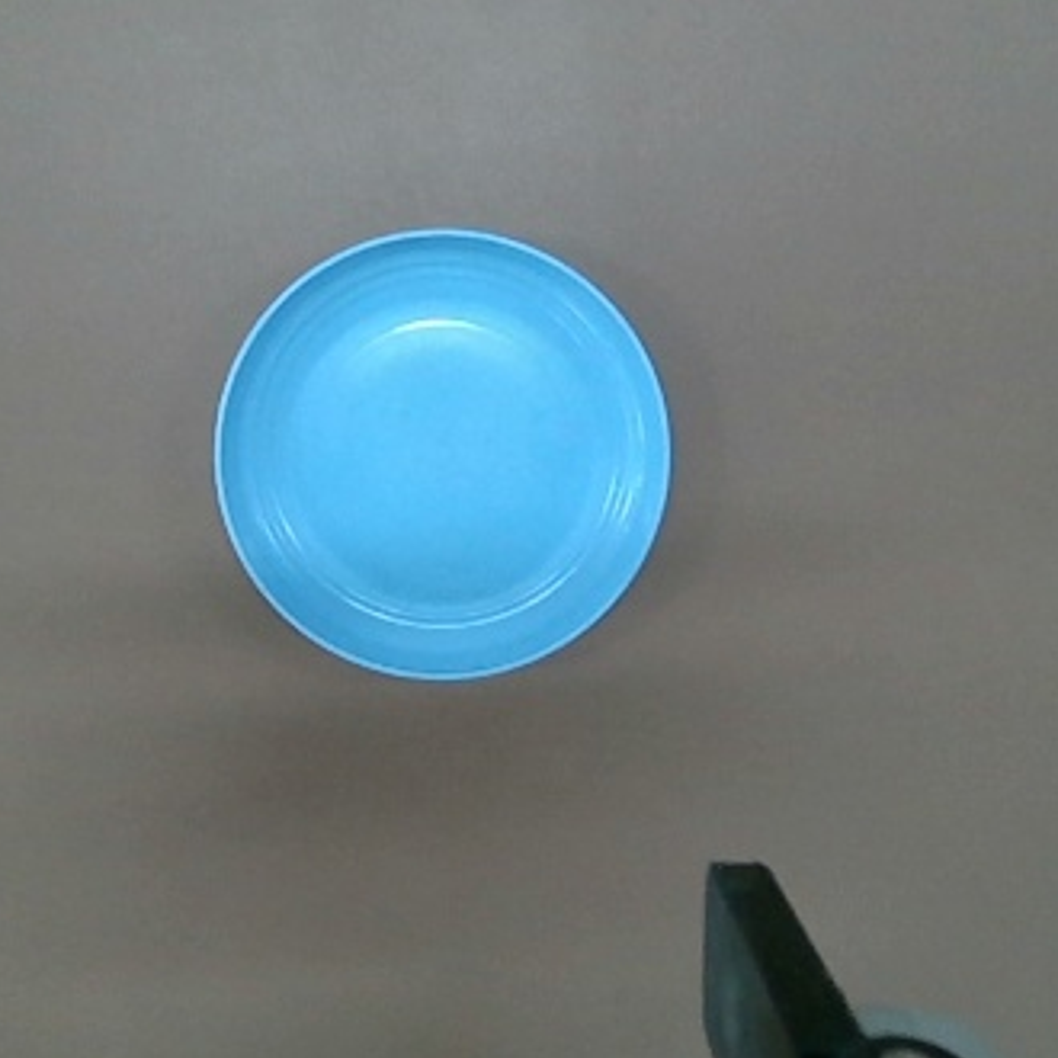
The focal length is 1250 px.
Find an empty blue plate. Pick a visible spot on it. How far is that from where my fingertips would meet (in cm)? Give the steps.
Where the fingertips would meet: at (342, 891), depth ≈ 16.4 cm
Empty blue plate: at (444, 460), depth ≈ 55.7 cm
Forward = object depth - fingertip depth = 55.7 - 16.4 = 39.3 cm
Right of the fingertips ≈ 2.1 cm
Down from the fingertips ≈ -4.5 cm
Total distance = sqrt(forward^2 + right^2 + down^2) = sqrt(39.3^2 + 2.1^2 + (-4.5)^2) = 39.6 cm
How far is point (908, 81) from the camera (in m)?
0.543
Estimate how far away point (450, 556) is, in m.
0.561
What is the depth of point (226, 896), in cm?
58.5
